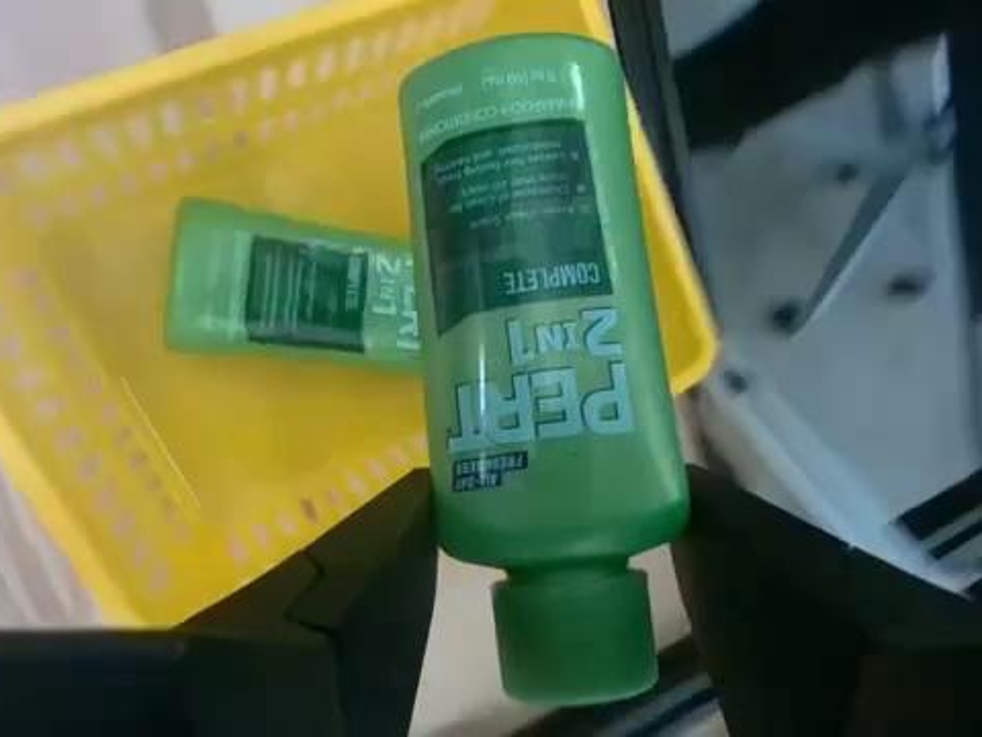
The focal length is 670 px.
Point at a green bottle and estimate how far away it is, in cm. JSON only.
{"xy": [551, 422], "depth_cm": 8.6}
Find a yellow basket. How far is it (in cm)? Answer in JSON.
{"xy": [189, 461], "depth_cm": 18.1}
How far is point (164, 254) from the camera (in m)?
0.174
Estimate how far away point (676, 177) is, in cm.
24.7
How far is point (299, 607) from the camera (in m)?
0.061
